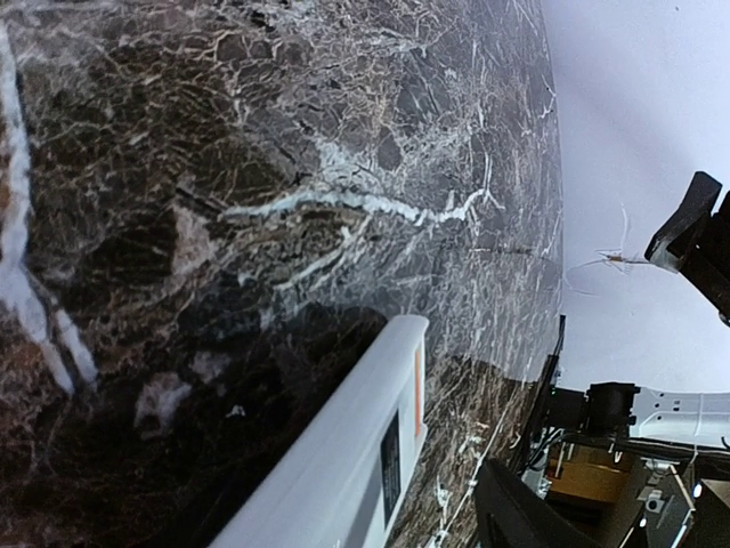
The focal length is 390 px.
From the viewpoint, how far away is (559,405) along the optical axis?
1.672ft

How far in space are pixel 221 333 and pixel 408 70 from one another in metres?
0.13

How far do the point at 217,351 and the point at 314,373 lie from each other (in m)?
0.04

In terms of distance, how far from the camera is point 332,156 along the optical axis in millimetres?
115

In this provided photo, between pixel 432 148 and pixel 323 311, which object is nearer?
pixel 323 311

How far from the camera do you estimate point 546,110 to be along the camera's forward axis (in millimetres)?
417

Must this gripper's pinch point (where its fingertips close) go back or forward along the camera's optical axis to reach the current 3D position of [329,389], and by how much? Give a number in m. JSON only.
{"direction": "forward", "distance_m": 0.031}

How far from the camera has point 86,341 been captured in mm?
62

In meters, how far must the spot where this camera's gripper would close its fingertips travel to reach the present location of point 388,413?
0.02

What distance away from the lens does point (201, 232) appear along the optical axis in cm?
8.2

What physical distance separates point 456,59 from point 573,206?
507 mm

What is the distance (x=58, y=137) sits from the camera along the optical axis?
0.05 meters

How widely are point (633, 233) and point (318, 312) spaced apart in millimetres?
649

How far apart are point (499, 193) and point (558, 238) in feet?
1.09

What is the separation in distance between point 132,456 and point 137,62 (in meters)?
0.08

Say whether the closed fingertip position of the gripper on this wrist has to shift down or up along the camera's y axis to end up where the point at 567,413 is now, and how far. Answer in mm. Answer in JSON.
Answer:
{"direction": "down", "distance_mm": 150}

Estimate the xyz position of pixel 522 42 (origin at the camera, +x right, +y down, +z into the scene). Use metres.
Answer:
(0.166, -0.231, 0.318)

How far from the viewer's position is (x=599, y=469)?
418.5 centimetres

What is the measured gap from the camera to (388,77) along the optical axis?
135 mm

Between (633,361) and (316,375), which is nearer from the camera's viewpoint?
(316,375)

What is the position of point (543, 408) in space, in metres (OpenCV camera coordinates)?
(0.277, 0.195, 0.510)

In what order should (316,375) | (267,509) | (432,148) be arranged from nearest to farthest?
(267,509), (316,375), (432,148)

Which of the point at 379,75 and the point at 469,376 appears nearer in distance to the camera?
the point at 379,75

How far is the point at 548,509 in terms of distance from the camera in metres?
0.06

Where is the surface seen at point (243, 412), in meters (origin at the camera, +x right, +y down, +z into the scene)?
(-0.029, 0.036, 0.095)

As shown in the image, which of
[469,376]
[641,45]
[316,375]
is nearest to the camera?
[316,375]

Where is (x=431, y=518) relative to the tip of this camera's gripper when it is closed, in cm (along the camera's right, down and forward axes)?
(4.7, 10.5, 12.8)
